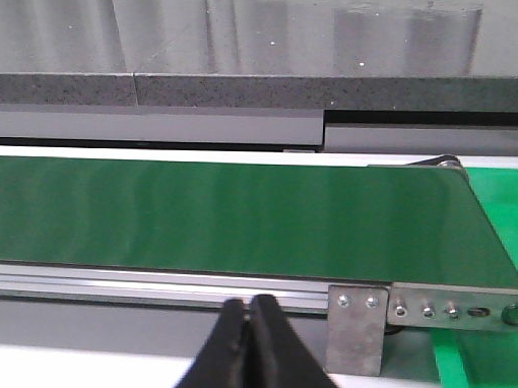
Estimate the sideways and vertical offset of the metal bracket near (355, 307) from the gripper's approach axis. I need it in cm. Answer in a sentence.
The sideways and vertical offset from the gripper's axis to the metal bracket near (355, 307) is 5.9 centimetres to the right and 8.9 centimetres down.

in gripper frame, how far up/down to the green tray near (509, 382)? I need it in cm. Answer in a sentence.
The up/down offset of the green tray near (509, 382) from the tool axis, in the gripper's frame, is 13.8 centimetres down.

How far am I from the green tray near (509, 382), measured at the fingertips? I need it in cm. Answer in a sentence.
The distance separating the green tray near (509, 382) from the fingertips is 25.4 centimetres.

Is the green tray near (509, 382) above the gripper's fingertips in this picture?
No.

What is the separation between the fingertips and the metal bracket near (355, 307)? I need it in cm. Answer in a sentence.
The metal bracket near (355, 307) is located 18.5 centimetres from the end effector's fingertips.

